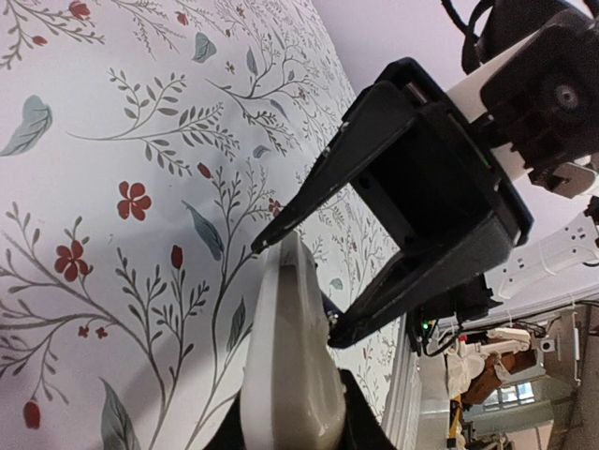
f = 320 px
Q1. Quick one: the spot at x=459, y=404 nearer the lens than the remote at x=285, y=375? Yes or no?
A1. No.

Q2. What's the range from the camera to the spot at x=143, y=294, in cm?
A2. 10.6 cm.

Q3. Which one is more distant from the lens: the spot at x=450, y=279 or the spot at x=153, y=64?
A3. The spot at x=153, y=64.

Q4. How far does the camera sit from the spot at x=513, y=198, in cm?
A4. 11.8 cm.

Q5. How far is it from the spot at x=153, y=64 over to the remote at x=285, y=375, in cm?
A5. 15.2 cm.

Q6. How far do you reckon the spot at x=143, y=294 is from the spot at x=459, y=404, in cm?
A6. 136.8 cm.

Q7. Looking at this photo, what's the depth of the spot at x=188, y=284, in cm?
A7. 12.6 cm.

